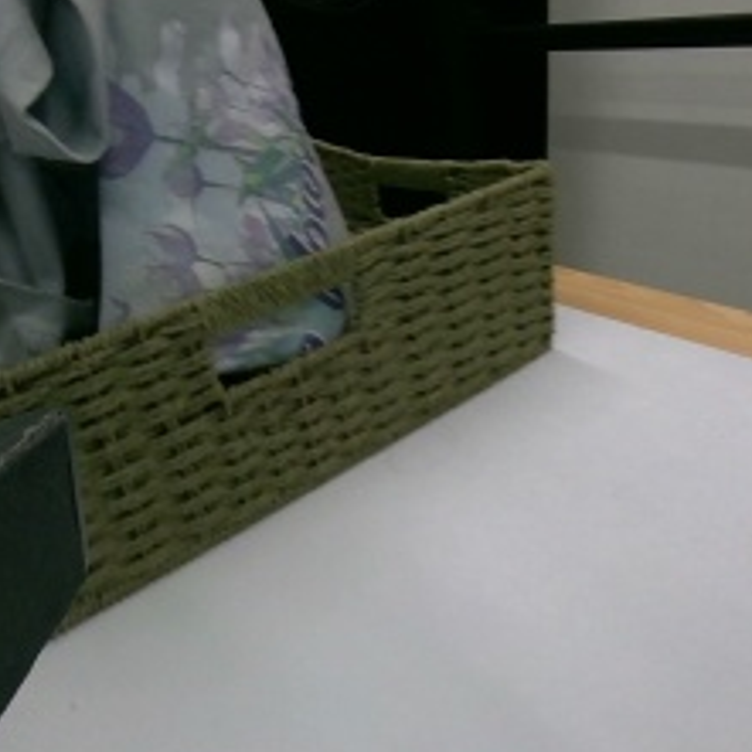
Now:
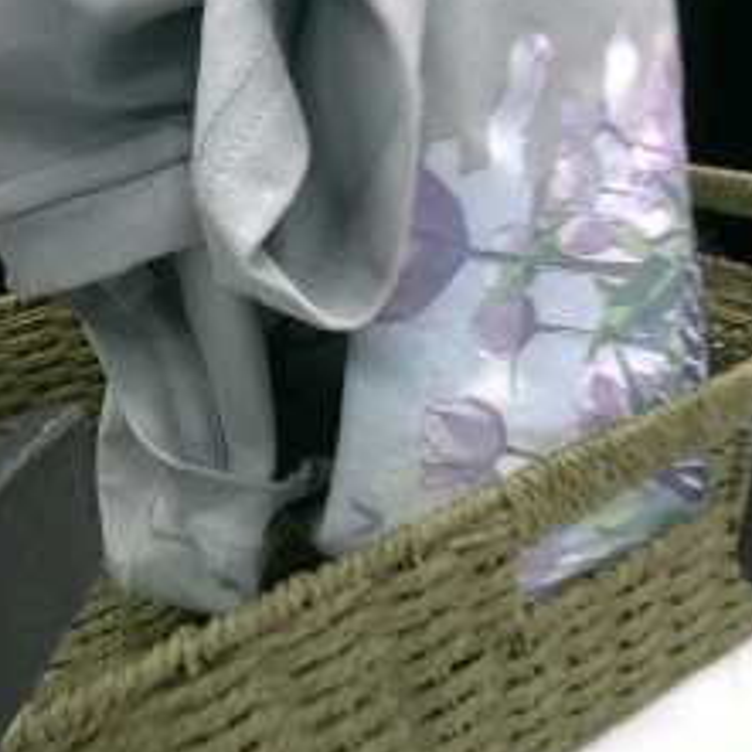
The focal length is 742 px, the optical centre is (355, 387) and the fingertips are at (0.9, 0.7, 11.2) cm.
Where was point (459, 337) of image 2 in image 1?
[157, 187]
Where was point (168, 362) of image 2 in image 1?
out of view
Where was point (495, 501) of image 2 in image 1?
[187, 307]
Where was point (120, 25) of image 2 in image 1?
out of view
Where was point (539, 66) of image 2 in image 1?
[178, 38]
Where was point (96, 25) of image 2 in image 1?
out of view
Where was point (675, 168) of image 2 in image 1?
[281, 102]
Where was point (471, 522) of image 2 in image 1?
[174, 318]
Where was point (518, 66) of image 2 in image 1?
[166, 37]
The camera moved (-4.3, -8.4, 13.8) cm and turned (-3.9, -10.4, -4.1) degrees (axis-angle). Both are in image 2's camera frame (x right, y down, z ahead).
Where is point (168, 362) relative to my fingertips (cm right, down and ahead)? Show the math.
In image 1: out of view, so can't triangulate
Depth by eye ≈ 18.5 cm
Right of the camera = (x - centre x) · depth / focal length = (168 - 355) · 18.5 / 742 = -4.7 cm
Down from the camera = (y - centre y) · depth / focal length = (362 - 387) · 18.5 / 742 = -0.6 cm
Offset = (right, down, depth) - fingertips = (-4.7, -0.6, 18.5) - (0.9, 0.7, 11.2) = (-5.6, -1.3, 7.3) cm
Between the fingers? no
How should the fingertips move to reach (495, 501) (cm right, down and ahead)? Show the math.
In image 1: (187, 307)
Lens distortion: small
Without the rotation = (187, 307) rotated by (3.9, 10.4, 4.1) degrees = (331, 251)
Shift in y = 251 - 501 = -250 px
Pixels from centre = 251 - 387 = -136 px
Depth = (focal length · move down - pixels from centre · move ahead) / shift = (742 · (-8.4) - (-136) · 13.8) / (-250) = (-6232.8 - (-1876.8)) / (-250) = -4356 / (-250) = 17.4 cm
Right of the camera = (x - centre x) · depth / focal length = (495 - 355) · 17.4 / 742 = 3.3 cm
Down from the camera = (y - centre y) · depth / focal length = (501 - 387) · 17.4 / 742 = 2.7 cm
Offset = (right, down, depth) - fingertips = (3.3, 2.7, 17.4) - (0.9, 0.7, 11.2) = (2.4, 2.0, 6.2) cm
Between the fingers? no
